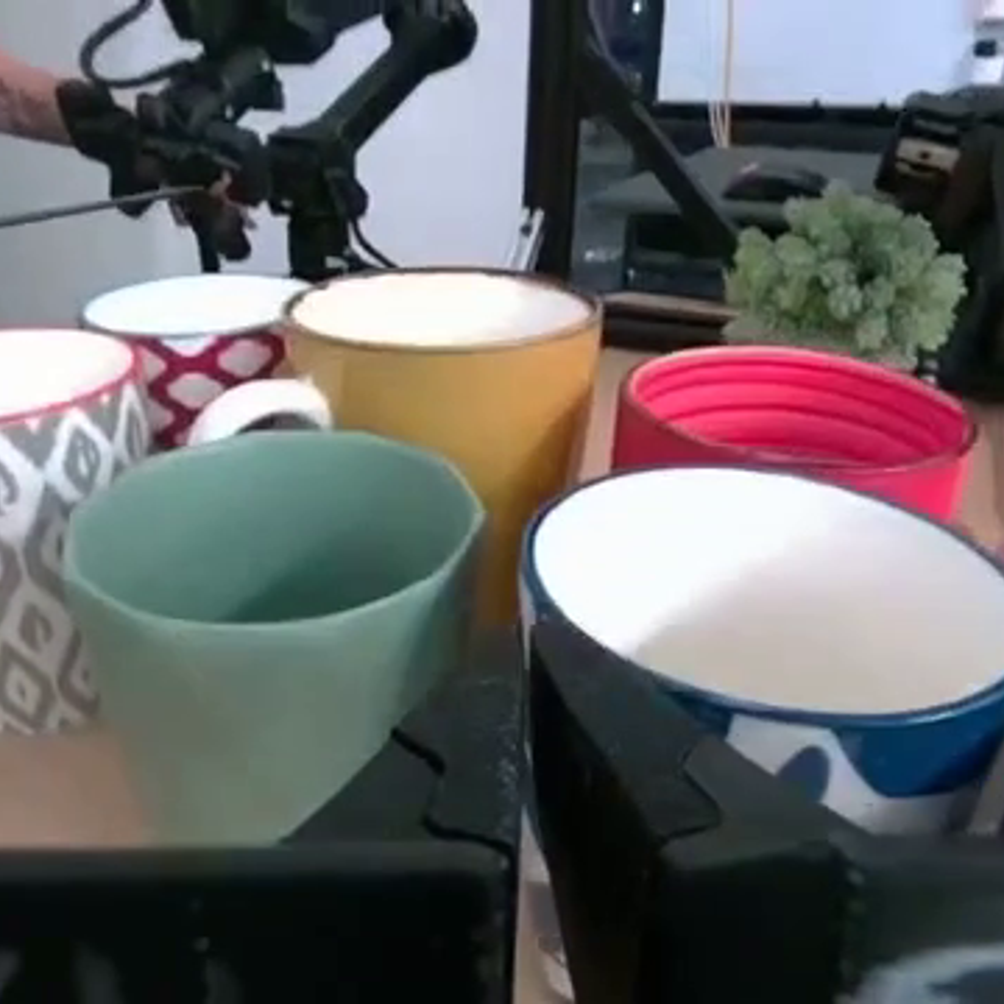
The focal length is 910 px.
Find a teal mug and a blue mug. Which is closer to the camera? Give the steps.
Teal mug: pixel (269, 567), depth ≈ 23.0 cm
Blue mug: pixel (826, 623), depth ≈ 18.5 cm
Depths: 18.5 < 23.0
Answer: blue mug
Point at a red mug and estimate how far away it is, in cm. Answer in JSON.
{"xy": [826, 416], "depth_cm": 26.4}
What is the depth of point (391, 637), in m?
0.161
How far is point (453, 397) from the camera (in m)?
0.223
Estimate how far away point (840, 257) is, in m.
0.563
